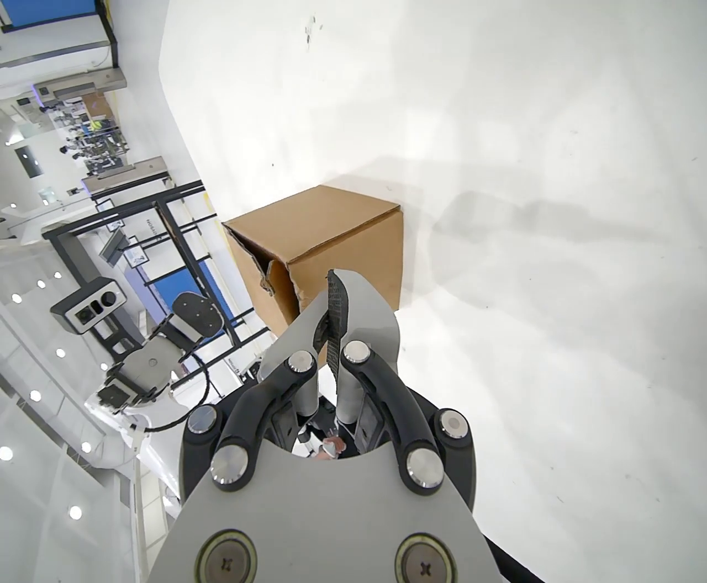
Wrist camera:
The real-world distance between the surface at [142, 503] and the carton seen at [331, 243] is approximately 241.5 in.
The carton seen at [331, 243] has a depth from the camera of 5.4 in.
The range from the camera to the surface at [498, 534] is 9.4 in.
